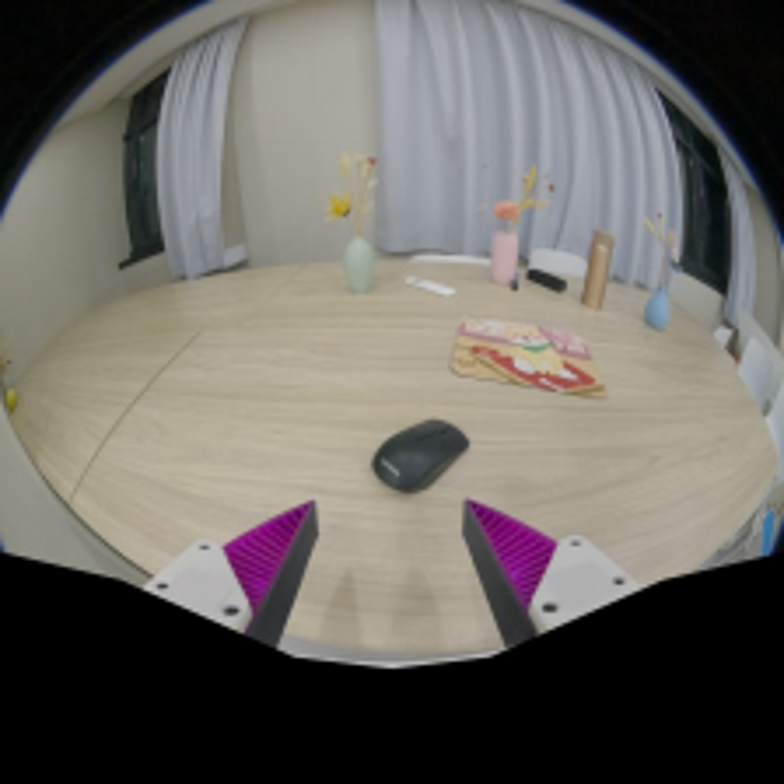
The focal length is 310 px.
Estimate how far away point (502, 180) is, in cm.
102.0
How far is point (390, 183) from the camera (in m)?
1.036
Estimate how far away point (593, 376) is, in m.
0.427
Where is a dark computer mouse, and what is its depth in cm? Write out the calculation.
Position in the image: (418, 456)
Edge pixels: (399, 434), (439, 474)
Size in pixels = √((439 - 399)² + (474 - 434)²) = 57 px
True size ≈ 5.5 cm
Distance = focal length × true size / size in pixels = 310 × 5.5 / 57 = 29.9 cm
